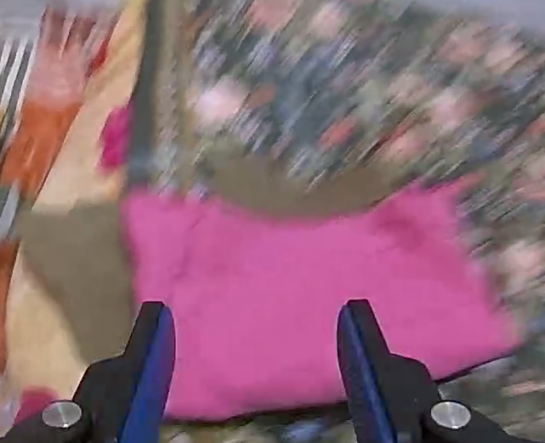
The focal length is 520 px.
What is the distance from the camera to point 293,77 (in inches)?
21.12

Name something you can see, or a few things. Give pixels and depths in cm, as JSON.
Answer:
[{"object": "pink pants", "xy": [296, 292], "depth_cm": 35.2}]

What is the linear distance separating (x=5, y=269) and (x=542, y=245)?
17.87 inches

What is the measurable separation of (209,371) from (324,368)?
7.1cm

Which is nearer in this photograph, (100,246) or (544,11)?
(100,246)

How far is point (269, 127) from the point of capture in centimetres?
51.1

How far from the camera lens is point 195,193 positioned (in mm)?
440

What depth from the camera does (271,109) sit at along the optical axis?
522mm

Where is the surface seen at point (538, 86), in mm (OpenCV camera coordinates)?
(341, -166, 587)

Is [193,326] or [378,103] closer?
[193,326]

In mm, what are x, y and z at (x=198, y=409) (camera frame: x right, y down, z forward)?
(-44, 115, 303)

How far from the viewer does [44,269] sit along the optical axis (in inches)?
13.38

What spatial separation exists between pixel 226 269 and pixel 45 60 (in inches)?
20.03

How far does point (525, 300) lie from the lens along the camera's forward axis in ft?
1.096

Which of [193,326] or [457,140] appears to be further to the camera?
[457,140]

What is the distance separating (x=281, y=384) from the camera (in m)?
0.311

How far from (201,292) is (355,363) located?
0.831 ft

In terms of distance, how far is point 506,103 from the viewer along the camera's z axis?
0.571 metres
